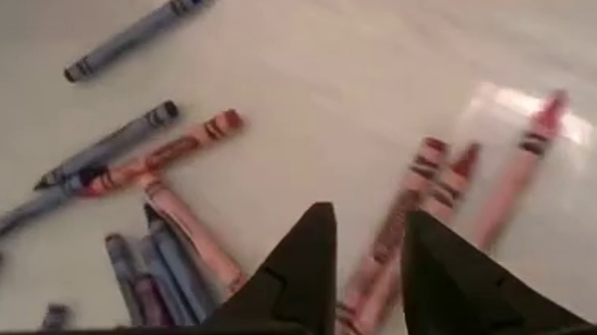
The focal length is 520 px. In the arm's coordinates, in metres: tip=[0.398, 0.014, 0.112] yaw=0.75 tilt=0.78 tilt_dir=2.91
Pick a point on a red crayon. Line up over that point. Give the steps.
Red crayon: at (445, 196)
Spot straight below the gripper: (466, 252)
Offset right in the picture ~ -0.006 m
Offset up in the picture ~ 0.020 m
Picture right, in the arm's axes = (cos(yaw), sin(yaw)) = (cos(0.75), sin(0.75)) = (0.732, 0.682)
Picture up, in the arm's axes = (-sin(yaw), cos(yaw)) = (-0.682, 0.732)
Move = offset right * picture right + offset up * picture up = -0.006 * (0.732, 0.682) + 0.020 * (-0.682, 0.732) = (-0.018, 0.011) m
Goal = tip + move = (0.398, 0.014) + (-0.018, 0.011) = (0.380, 0.025) m
Distance to move = sqrt((-0.018)**2 + 0.011**2) = 0.021 m
Lined up before the move (within 0.02 m)? 0.021 >= 0.02, so no
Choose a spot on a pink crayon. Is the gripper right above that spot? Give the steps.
Pink crayon: at (165, 202)
Spot straight below the gripper: (466, 252)
Offset right in the picture ~ -0.130 m
Offset up in the picture ~ 0.024 m
Picture right, in the arm's axes = (cos(yaw), sin(yaw)) = (cos(0.75), sin(0.75)) = (0.732, 0.682)
Picture up, in the arm's axes = (-sin(yaw), cos(yaw)) = (-0.682, 0.732)
Move = offset right * picture right + offset up * picture up = -0.130 * (0.732, 0.682) + 0.024 * (-0.682, 0.732) = (-0.112, -0.071) m
Goal = tip + move = (0.398, 0.014) + (-0.112, -0.071) = (0.286, -0.057) m
Distance to move = sqrt((-0.112)**2 + (-0.071)**2) = 0.133 m
Lined up (within 0.02 m)? 0.133 >= 0.02, so no
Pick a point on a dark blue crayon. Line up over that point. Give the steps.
Dark blue crayon: at (186, 0)
Spot straight below the gripper: (466, 252)
Offset right in the picture ~ -0.135 m
Offset up in the picture ~ 0.134 m
Picture right, in the arm's axes = (cos(yaw), sin(yaw)) = (cos(0.75), sin(0.75)) = (0.732, 0.682)
Picture up, in the arm's axes = (-sin(yaw), cos(yaw)) = (-0.682, 0.732)
Move = offset right * picture right + offset up * picture up = -0.135 * (0.732, 0.682) + 0.134 * (-0.682, 0.732) = (-0.190, 0.006) m
Goal = tip + move = (0.398, 0.014) + (-0.190, 0.006) = (0.208, 0.020) m
Distance to move = sqrt((-0.190)**2 + 0.006**2) = 0.190 m
Lined up before the move (within 0.02 m)? 0.190 >= 0.02, so no
